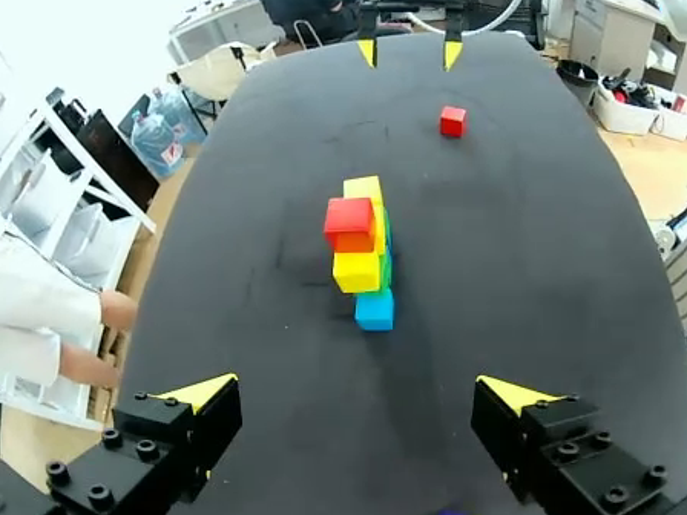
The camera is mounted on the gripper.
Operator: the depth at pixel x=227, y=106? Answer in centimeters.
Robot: 61.6
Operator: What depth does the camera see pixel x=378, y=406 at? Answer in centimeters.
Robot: 26.0
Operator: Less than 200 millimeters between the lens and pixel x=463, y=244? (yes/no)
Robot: no
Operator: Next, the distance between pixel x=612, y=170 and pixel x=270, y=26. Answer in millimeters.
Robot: 3351
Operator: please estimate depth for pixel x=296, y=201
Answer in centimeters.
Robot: 40.8
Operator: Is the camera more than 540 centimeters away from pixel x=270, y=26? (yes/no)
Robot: no
